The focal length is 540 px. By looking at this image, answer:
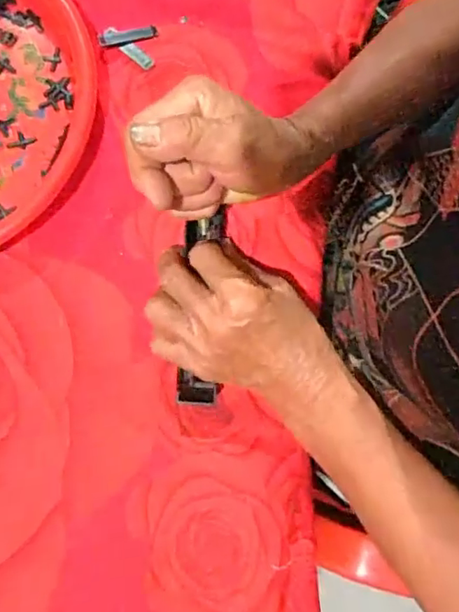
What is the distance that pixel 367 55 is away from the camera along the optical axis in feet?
1.108

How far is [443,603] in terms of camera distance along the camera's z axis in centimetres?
31.7

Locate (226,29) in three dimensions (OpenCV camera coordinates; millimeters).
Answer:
(-4, -215, 397)

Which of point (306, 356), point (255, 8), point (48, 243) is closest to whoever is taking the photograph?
point (306, 356)

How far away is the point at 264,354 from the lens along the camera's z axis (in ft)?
1.029

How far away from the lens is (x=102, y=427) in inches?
13.83

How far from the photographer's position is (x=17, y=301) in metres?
0.360

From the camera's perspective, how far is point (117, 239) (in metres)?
0.370

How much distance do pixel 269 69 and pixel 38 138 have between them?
179 mm

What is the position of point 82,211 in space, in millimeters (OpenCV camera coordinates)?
(-104, -68, 367)

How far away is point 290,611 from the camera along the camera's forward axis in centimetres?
36.7

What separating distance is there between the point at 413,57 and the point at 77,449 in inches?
12.53

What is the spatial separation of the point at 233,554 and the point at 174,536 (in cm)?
3.7

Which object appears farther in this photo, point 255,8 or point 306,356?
point 255,8

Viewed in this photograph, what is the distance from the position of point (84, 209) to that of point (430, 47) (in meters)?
0.244

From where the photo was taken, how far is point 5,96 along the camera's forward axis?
36.8 centimetres

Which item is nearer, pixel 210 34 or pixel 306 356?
pixel 306 356

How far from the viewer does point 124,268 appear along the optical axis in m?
0.371

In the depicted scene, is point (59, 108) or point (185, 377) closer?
point (185, 377)

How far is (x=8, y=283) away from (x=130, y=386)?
0.108 metres

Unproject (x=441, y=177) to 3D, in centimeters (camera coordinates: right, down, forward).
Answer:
(11.1, -7.1, 29.3)

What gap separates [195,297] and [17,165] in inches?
6.65

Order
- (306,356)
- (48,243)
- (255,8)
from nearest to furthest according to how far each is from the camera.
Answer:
(306,356) < (48,243) < (255,8)
